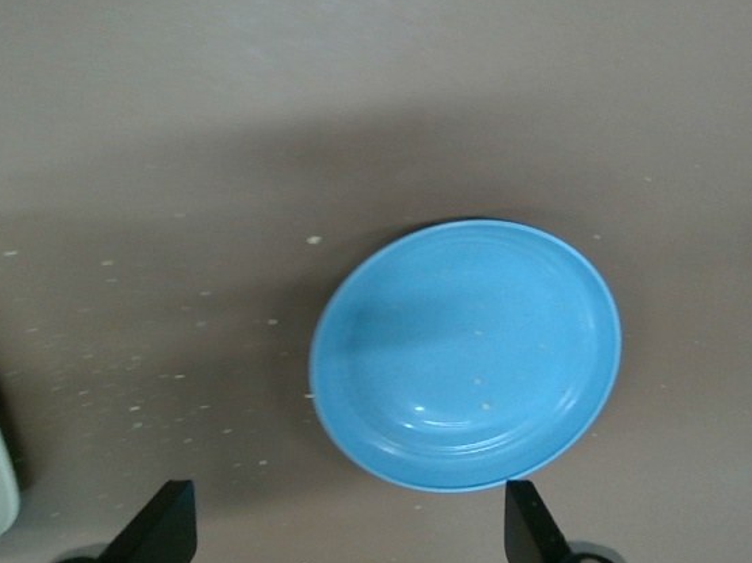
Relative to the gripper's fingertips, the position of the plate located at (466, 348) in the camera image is higher.
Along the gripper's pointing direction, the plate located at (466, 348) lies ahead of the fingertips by 18.8 centimeters.
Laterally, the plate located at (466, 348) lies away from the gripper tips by 6.5 centimeters right.
